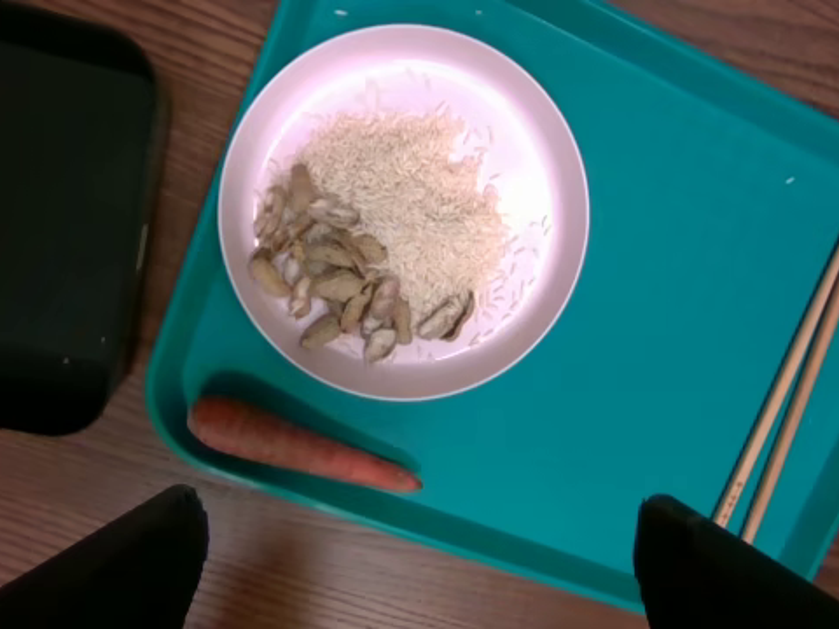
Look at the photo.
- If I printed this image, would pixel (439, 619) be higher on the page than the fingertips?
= no
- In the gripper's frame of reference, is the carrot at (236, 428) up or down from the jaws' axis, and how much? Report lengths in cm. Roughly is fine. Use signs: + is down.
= 10
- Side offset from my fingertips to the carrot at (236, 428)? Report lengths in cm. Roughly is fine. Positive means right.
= -9
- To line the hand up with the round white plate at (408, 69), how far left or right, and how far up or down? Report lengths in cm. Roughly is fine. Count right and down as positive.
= [-1, -6]
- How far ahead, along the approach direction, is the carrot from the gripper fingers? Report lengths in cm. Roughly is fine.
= 16
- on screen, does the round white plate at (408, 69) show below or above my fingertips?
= above
